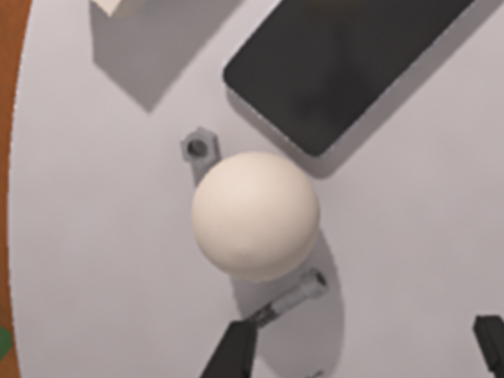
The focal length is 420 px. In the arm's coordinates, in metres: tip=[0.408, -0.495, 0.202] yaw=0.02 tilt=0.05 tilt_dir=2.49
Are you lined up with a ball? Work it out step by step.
Ball: pixel (256, 216)
Spot straight below the gripper: (353, 168)
Offset right in the picture ≈ -0.044 m
Offset up in the picture ≈ 0.000 m
Picture right, in the arm's axes = (cos(yaw), sin(yaw)) = (cos(0.02), sin(0.02)) = (1.000, 0.020)
Picture up, in the arm's axes = (-sin(yaw), cos(yaw)) = (-0.020, 1.000)
Move = offset right × picture right + offset up × picture up = -0.044 × (1.000, 0.020) + 0.000 × (-0.020, 1.000) = (-0.044, -0.001) m
New position = tip + move = (0.408, -0.495) + (-0.044, -0.001) = (0.364, -0.496) m
Distance to move = √((-0.044)² + (-0.001)²) = 0.044 m
Lined up (within 0.02 m)? 0.044 ≥ 0.02, so no
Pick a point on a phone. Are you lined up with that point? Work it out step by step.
Phone: pixel (362, 15)
Spot straight below the gripper: (353, 168)
Offset right in the picture ≈ 0.003 m
Offset up in the picture ≈ 0.085 m
Picture right, in the arm's axes = (cos(yaw), sin(yaw)) = (cos(0.02), sin(0.02)) = (1.000, 0.020)
Picture up, in the arm's axes = (-sin(yaw), cos(yaw)) = (-0.020, 1.000)
Move = offset right × picture right + offset up × picture up = 0.003 × (1.000, 0.020) + 0.085 × (-0.020, 1.000) = (0.001, 0.085) m
New position = tip + move = (0.408, -0.495) + (0.001, 0.085) = (0.409, -0.410) m
Distance to move = √(0.001² + 0.085²) = 0.085 m
Lined up (within 0.02 m)? 0.085 ≥ 0.02, so no
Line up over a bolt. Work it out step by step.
Bolt: pixel (292, 297)
Spot straight below the gripper: (353, 168)
Offset right in the picture ≈ -0.035 m
Offset up in the picture ≈ -0.083 m
Picture right, in the arm's axes = (cos(yaw), sin(yaw)) = (cos(0.02), sin(0.02)) = (1.000, 0.020)
Picture up, in the arm's axes = (-sin(yaw), cos(yaw)) = (-0.020, 1.000)
Move = offset right × picture right + offset up × picture up = -0.035 × (1.000, 0.020) + (-0.083) × (-0.020, 1.000) = (-0.033, -0.084) m
New position = tip + move = (0.408, -0.495) + (-0.033, -0.084) = (0.375, -0.579) m
Distance to move = √((-0.033)² + (-0.084)²) = 0.090 m
Lined up before the move (within 0.02 m)? 0.090 ≥ 0.02, so no
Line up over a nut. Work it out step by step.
Nut: pixel (193, 153)
Spot straight below the gripper: (353, 168)
Offset right in the picture ≈ -0.091 m
Offset up in the picture ≈ 0.009 m
Picture right, in the arm's axes = (cos(yaw), sin(yaw)) = (cos(0.02), sin(0.02)) = (1.000, 0.020)
Picture up, in the arm's axes = (-sin(yaw), cos(yaw)) = (-0.020, 1.000)
Move = offset right × picture right + offset up × picture up = -0.091 × (1.000, 0.020) + 0.009 × (-0.020, 1.000) = (-0.091, 0.007) m
New position = tip + move = (0.408, -0.495) + (-0.091, 0.007) = (0.317, -0.488) m
Distance to move = √((-0.091)² + 0.007²) = 0.091 m
Lined up before the move (within 0.02 m)? 0.091 ≥ 0.02, so no
